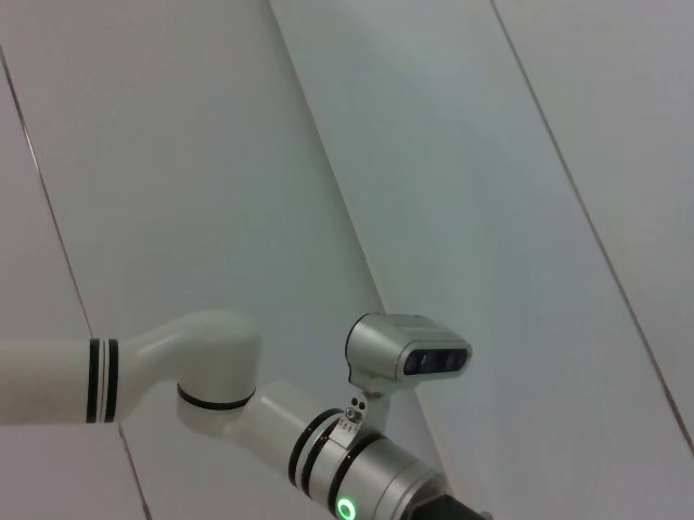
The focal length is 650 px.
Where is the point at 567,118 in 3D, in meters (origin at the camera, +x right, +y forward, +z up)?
(0.193, 0.598, 0.130)

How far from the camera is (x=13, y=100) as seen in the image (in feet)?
2.508

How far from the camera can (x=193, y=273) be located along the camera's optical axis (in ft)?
2.594

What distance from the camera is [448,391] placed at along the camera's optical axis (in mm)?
795

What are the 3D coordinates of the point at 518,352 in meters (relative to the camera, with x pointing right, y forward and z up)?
(0.174, 0.698, -0.097)

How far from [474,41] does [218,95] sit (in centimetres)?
35.4

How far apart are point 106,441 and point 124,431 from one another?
1.9cm

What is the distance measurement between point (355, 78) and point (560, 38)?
0.993ft

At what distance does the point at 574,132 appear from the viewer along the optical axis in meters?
0.596

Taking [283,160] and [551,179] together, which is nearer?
[551,179]

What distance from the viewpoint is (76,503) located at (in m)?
0.683

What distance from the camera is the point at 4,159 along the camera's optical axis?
0.745 meters

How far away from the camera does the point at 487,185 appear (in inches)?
26.98

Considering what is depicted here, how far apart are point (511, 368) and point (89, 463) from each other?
45.8 centimetres

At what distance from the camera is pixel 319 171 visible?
88.0 centimetres

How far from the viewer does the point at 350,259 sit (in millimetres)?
867

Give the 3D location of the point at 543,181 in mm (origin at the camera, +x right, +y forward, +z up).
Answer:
(182, 633, 77)

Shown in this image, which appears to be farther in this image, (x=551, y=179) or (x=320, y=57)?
(x=320, y=57)

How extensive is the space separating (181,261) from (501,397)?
1.324 ft

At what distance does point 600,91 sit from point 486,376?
0.331 metres
